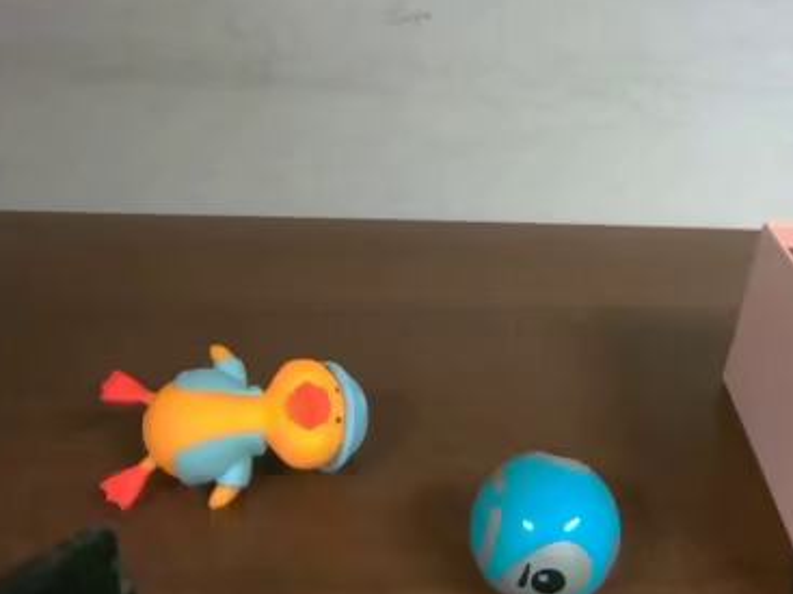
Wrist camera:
hand lateral shift for the orange-and-blue toy: 113mm left
the orange-and-blue toy forward offset from the gripper tips along the tool axis: 187mm
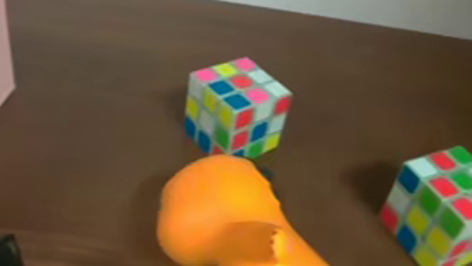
hand lateral shift for the multicoloured cube near column 450, row 210: 120mm right
the multicoloured cube near column 450, row 210 forward offset from the gripper tips along the tool axis: 157mm
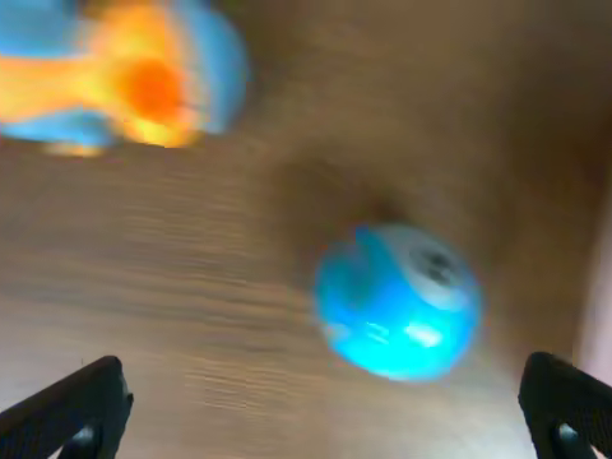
hand lateral shift for the orange-and-blue toy near column 74, row 80: 87mm left
the orange-and-blue toy near column 74, row 80 forward offset from the gripper tips along the tool axis: 78mm
